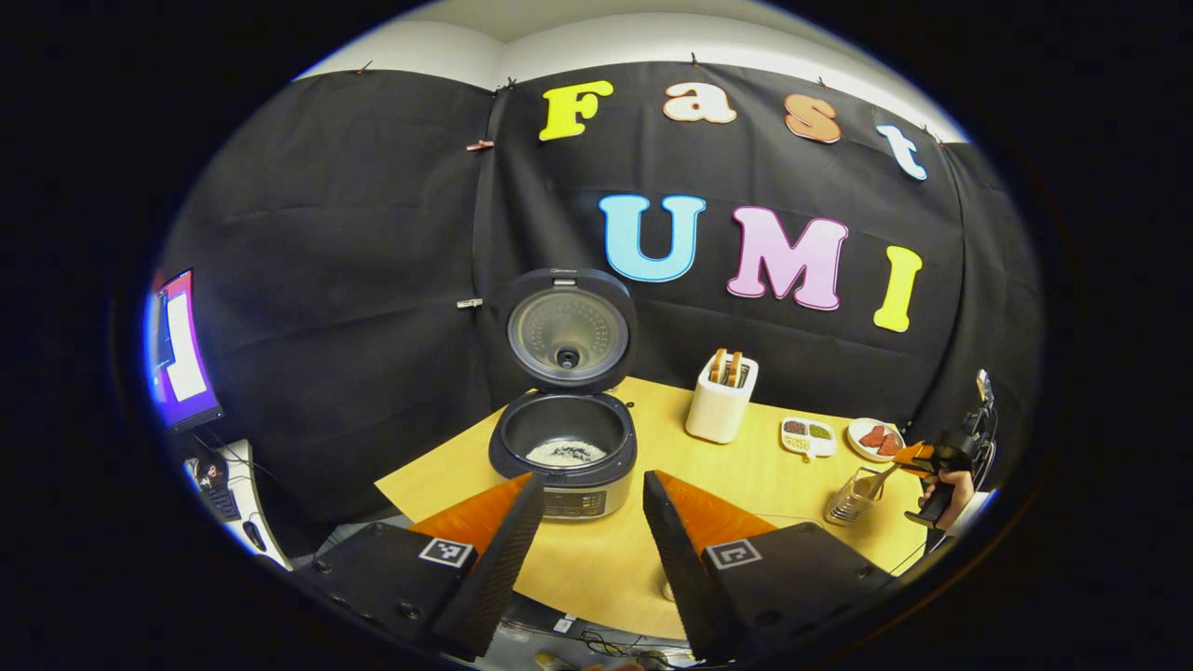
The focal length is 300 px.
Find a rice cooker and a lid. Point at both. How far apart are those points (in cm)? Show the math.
Rice cooker: pixel (565, 439), depth ≈ 54.3 cm
Lid: pixel (569, 306), depth ≈ 47.0 cm
Offset across the image ≈ 27.5 cm
Depth offset = 54.3 - 47.0 = 7.3 cm
Straight-line distance = √(offset across the image² + depth offset²) = √(27.5² + 7.3²) = 28.5 cm
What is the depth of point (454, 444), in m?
0.58
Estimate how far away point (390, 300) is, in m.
0.76
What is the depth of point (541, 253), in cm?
100.4
